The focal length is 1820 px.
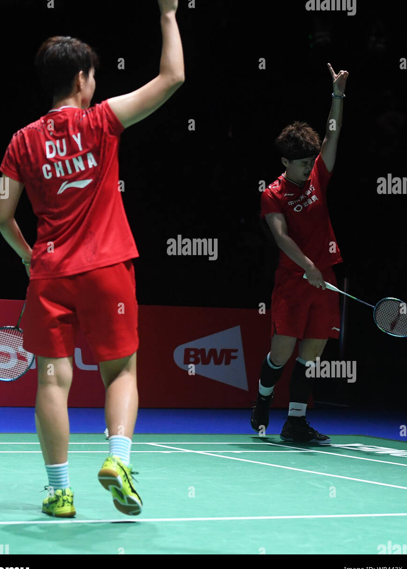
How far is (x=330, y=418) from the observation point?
651 inches

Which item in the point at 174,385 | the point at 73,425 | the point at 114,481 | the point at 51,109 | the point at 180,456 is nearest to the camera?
the point at 114,481

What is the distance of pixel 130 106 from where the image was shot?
6.04 m

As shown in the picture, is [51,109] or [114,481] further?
[51,109]

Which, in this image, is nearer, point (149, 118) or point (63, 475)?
point (63, 475)

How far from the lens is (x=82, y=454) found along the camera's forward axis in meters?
10.4

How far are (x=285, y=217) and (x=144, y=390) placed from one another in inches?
225

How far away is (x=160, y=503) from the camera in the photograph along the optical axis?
704cm

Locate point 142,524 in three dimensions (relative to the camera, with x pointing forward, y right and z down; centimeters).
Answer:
(609, -21, 80)

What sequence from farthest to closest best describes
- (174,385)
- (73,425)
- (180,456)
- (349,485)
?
(174,385)
(73,425)
(180,456)
(349,485)

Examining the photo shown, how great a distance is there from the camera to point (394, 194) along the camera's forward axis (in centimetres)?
2562

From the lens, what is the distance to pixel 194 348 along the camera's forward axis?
17693 millimetres

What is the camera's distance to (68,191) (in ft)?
20.2

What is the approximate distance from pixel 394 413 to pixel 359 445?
5.92 m

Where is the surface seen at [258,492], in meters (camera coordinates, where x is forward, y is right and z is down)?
(7.83, 0.24, 0.89)

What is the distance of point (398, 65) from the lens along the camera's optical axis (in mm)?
24838

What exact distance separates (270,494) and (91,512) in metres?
1.34

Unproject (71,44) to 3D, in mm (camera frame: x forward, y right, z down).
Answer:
(6307, -458, -830)

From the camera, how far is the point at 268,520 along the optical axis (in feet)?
20.9

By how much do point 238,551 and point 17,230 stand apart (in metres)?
1.80

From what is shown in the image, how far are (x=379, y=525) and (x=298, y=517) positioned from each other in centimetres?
35

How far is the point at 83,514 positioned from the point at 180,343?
438 inches

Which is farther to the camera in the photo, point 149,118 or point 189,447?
point 149,118
